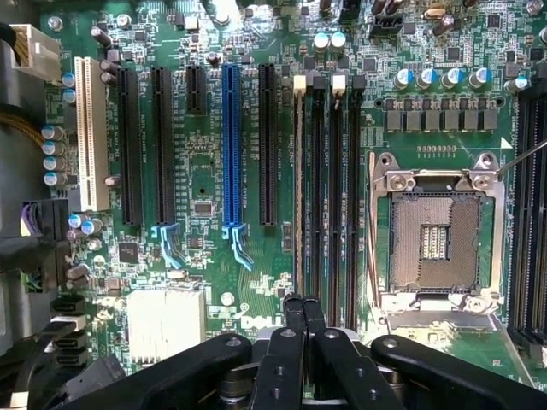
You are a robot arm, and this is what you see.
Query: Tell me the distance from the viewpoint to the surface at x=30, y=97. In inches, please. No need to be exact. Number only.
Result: 8
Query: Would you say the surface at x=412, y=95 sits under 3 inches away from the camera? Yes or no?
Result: no
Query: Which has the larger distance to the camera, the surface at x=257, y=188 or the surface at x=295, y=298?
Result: surface at x=257, y=188
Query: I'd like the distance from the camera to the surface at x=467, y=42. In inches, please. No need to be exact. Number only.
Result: 7
